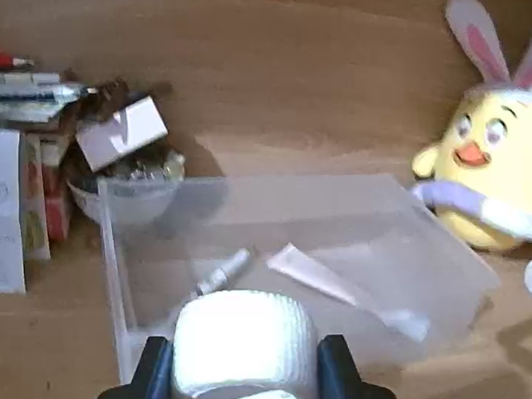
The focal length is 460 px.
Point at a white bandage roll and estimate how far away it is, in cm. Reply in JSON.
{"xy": [245, 349], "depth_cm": 10.4}
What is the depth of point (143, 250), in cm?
36.8
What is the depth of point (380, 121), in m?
0.494
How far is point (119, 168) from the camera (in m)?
0.370
